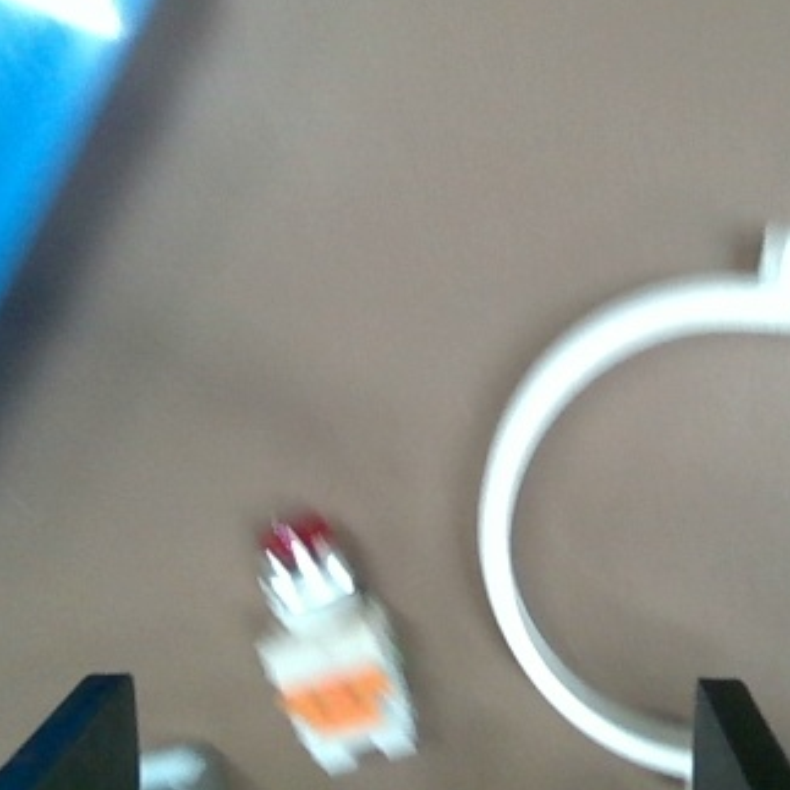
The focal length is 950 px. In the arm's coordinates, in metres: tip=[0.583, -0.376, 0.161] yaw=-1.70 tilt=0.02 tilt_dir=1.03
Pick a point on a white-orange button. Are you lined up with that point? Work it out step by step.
White-orange button: pixel (333, 661)
Going straight down, the gripper lands at: (455, 514)
Error right in the image ~ -0.039 m
Error up in the image ~ -0.041 m
Image right, in the arm's axes = (cos(yaw), sin(yaw)) = (cos(-1.70), sin(-1.70)) = (-0.129, -0.992)
Image up, in the arm's axes = (-sin(yaw), cos(yaw)) = (0.992, -0.129)
Move = error right * image right + error up * image up = -0.039 * (-0.129, -0.992) + (-0.041) * (0.992, -0.129) = (-0.036, 0.044) m
Goal = tip + move = (0.583, -0.376) + (-0.036, 0.044) = (0.547, -0.332) m
Distance to move = sqrt((-0.036)**2 + 0.044**2) = 0.057 m
Lined up (within 0.02 m)? 0.057 >= 0.02, so no
